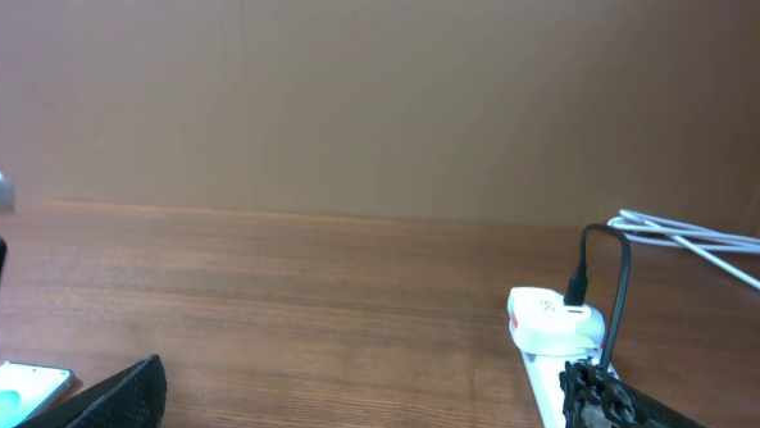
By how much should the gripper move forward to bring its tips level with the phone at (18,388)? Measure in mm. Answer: 162 millimeters
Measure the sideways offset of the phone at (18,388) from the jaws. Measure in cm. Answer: 27 centimeters left
